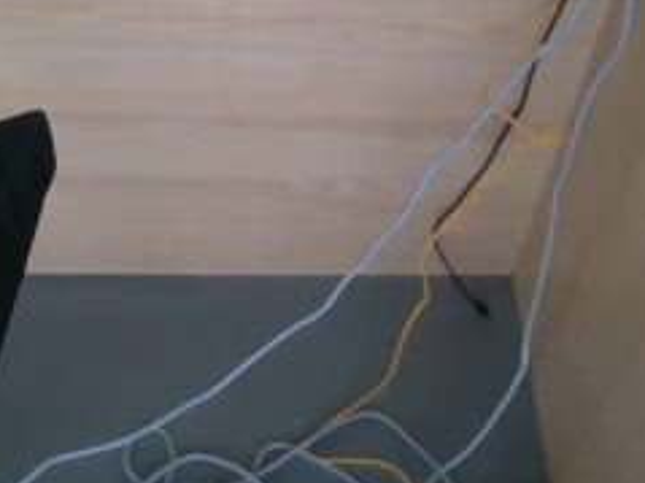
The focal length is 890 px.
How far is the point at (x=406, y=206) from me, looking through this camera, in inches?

Around 47.8 in

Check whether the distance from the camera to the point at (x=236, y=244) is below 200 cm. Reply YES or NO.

YES

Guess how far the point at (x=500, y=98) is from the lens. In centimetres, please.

Around 105.6 cm

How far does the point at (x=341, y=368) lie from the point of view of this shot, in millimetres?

Around 1253 mm

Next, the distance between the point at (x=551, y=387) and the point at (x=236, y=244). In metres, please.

Around 0.460 m

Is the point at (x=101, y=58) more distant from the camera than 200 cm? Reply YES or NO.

NO

